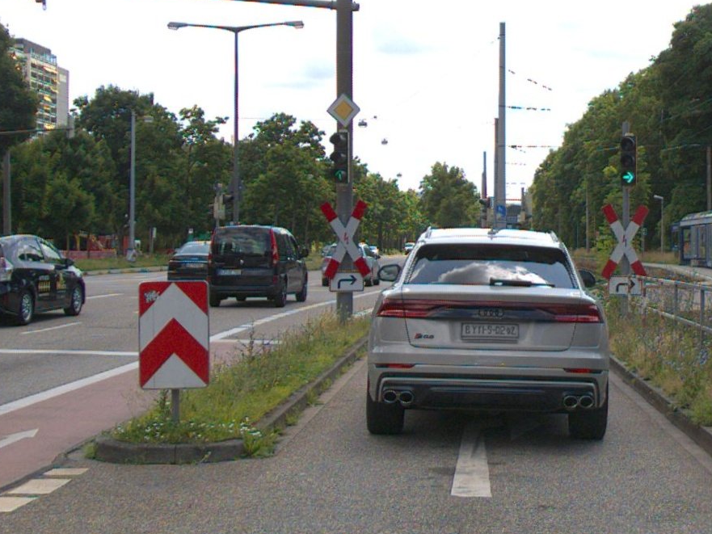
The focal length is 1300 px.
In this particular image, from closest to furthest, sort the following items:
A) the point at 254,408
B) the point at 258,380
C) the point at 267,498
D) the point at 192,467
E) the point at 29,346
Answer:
1. the point at 267,498
2. the point at 192,467
3. the point at 254,408
4. the point at 258,380
5. the point at 29,346

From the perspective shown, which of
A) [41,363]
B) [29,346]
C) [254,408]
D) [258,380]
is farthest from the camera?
[29,346]

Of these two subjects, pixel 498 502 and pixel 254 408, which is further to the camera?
pixel 254 408

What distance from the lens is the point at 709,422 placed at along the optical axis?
10.5m

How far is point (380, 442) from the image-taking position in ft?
34.0

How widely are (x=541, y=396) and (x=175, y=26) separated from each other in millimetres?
48207

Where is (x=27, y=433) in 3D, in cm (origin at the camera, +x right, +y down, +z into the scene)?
(-256, 125, 1076)

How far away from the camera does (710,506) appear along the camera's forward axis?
7.72 meters

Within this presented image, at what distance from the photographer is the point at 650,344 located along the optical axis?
1465cm

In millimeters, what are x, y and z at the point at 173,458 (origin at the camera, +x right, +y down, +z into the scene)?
(-1274, 1285, 9509)

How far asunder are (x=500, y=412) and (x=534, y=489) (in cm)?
196

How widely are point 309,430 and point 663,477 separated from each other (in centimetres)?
333

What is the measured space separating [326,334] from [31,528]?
11452mm

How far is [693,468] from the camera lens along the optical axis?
9109mm

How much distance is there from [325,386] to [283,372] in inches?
43.7

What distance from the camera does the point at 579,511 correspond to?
24.8 ft

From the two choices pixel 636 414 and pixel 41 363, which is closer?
pixel 636 414

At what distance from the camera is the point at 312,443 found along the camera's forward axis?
10.2 m

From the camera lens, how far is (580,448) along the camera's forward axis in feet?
33.1

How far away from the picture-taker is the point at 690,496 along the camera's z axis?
320 inches

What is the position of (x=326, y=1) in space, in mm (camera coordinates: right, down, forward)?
(-499, -4257, 22094)

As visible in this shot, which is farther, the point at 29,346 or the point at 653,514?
the point at 29,346

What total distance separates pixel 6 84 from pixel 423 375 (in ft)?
181
